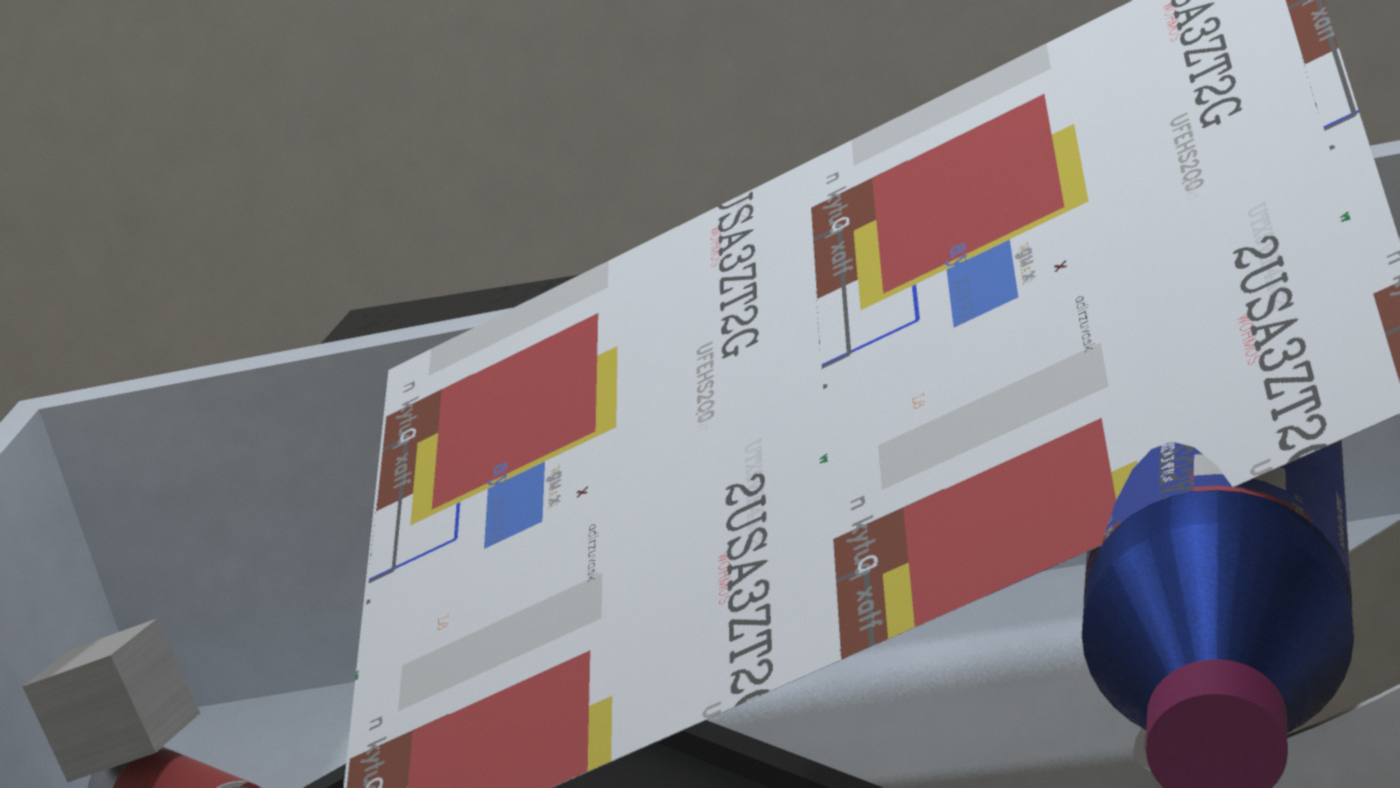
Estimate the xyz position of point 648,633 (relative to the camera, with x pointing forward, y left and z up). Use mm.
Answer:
(807, 13, -60)

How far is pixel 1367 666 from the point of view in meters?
0.86

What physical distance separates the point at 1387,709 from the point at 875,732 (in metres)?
0.27

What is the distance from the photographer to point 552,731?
79.9 centimetres

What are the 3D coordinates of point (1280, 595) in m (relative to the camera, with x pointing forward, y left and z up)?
(0.708, -0.127, -0.044)

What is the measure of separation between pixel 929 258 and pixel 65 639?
35.8cm

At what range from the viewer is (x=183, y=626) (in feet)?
3.60

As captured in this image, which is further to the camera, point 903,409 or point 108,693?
point 108,693

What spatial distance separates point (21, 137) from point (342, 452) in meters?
2.73

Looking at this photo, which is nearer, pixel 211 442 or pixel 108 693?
pixel 108 693

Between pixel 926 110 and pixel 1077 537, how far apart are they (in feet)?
0.66

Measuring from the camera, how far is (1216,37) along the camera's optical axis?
2.818ft

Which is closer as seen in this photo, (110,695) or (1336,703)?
(1336,703)

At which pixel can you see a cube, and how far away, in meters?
[111,700], 0.973 meters

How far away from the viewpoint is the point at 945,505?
2.556ft

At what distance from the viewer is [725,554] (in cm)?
81.3

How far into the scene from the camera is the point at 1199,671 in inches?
27.29

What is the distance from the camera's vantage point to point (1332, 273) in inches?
30.04
